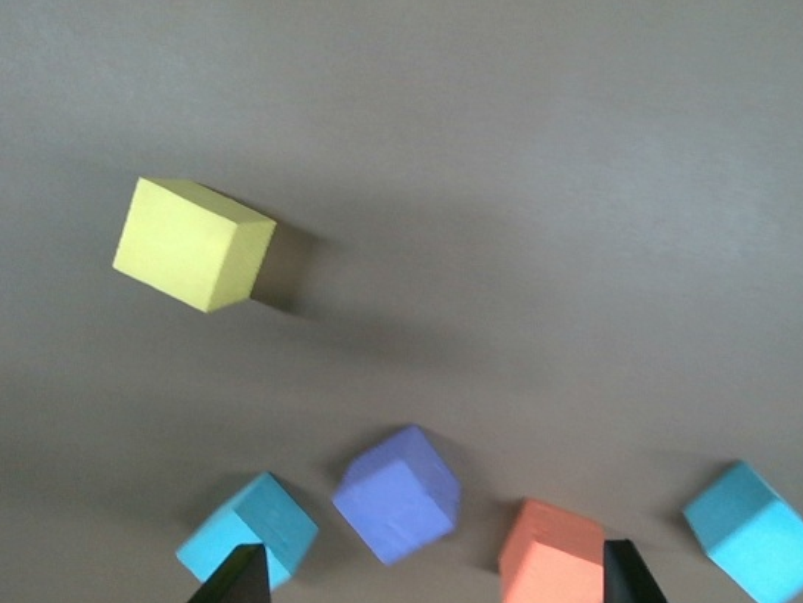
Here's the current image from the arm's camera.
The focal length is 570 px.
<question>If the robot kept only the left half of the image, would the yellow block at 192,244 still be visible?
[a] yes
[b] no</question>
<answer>[a]</answer>
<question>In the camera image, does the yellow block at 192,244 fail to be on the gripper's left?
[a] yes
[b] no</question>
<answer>[b]</answer>
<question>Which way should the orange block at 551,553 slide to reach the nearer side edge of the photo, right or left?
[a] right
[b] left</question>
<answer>[a]</answer>
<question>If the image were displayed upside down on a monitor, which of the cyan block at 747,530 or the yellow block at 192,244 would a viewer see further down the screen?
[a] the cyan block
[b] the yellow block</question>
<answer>[b]</answer>
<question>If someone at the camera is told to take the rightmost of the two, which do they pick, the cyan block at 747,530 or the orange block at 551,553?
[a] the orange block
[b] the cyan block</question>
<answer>[b]</answer>
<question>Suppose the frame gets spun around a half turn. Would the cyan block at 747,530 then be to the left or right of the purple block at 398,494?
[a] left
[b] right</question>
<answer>[a]</answer>
